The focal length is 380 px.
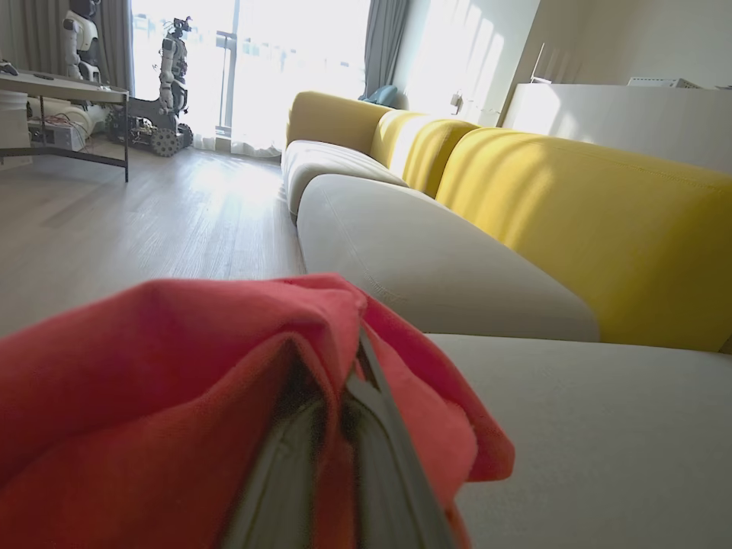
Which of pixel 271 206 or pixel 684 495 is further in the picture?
pixel 271 206

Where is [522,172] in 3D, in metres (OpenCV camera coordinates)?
(0.493, -0.322, 1.249)

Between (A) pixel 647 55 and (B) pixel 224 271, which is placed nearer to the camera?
(B) pixel 224 271

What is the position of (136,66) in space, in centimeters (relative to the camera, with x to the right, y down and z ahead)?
(-198.0, -180.3, 308.6)

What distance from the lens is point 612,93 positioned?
139.3 centimetres

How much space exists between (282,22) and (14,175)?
2635 mm

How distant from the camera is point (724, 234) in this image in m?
0.76

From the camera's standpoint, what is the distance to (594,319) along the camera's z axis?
33.06 inches

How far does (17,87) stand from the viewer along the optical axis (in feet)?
5.06

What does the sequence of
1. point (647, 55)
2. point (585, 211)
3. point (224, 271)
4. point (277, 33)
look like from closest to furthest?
1. point (585, 211)
2. point (224, 271)
3. point (647, 55)
4. point (277, 33)

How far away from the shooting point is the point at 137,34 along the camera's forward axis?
3.04 meters

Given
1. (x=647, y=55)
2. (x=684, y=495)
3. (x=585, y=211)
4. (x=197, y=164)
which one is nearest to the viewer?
(x=684, y=495)

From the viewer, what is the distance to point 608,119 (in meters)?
1.39

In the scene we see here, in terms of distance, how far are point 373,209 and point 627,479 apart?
896 millimetres

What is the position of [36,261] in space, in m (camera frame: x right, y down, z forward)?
(-1.066, -0.040, 1.124)

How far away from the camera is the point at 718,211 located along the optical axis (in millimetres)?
759

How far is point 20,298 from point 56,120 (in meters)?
2.04

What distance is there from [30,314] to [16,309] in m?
0.05

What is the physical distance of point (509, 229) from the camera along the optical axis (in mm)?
1230

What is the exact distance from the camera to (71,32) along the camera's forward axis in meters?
2.37

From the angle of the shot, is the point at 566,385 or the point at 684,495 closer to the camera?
the point at 684,495

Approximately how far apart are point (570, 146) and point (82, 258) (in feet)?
5.22

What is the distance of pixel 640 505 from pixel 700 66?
5.720 ft
